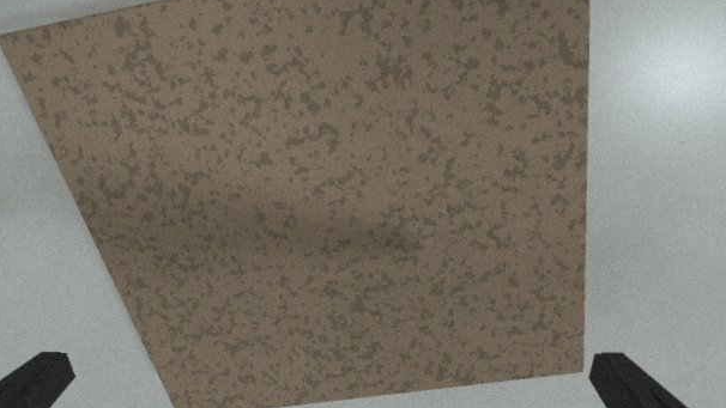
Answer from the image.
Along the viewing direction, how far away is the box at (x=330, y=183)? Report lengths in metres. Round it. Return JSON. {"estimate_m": 0.13}
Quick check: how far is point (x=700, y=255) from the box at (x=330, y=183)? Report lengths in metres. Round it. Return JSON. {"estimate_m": 0.14}
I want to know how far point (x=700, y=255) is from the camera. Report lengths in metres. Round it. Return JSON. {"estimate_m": 0.16}
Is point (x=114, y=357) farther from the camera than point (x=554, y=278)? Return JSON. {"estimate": true}
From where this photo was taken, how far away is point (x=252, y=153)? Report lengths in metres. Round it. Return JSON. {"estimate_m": 0.12}
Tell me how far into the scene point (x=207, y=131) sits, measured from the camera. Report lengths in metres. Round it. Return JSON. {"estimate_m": 0.12}
